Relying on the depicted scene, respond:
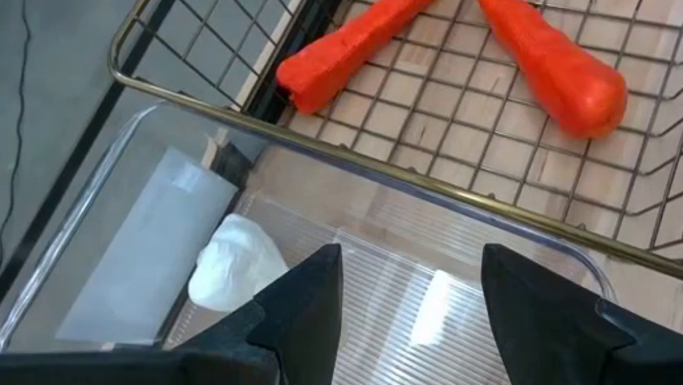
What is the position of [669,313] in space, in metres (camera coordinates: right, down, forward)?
(0.170, 0.063, 0.210)

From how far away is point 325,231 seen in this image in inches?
11.38

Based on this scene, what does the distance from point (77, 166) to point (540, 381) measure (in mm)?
1804

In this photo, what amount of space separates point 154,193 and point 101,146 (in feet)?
5.005

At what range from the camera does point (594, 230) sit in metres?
0.234

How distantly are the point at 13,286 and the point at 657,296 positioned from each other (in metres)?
1.831

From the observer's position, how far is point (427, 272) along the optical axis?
258 millimetres

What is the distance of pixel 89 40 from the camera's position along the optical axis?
1.792 metres

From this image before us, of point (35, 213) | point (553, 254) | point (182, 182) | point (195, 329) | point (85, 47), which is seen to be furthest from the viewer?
point (85, 47)

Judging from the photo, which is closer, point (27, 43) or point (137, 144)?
point (137, 144)

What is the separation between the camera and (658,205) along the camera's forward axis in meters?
0.225

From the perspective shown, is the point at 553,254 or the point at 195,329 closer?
the point at 553,254

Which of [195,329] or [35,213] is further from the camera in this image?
[35,213]

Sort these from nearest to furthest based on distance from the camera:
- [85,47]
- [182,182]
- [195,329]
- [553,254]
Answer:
[553,254] → [182,182] → [195,329] → [85,47]

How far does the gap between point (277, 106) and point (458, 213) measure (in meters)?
0.156

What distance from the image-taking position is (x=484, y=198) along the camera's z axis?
0.451 feet

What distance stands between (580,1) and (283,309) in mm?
310

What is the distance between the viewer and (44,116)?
1.736m

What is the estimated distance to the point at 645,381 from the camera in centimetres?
4.9

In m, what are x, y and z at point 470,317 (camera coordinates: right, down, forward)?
(0.074, 0.072, 0.242)

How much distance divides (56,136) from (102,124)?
0.217m

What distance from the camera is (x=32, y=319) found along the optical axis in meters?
0.223

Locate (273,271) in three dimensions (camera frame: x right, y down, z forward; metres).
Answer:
(-0.040, 0.047, 0.261)
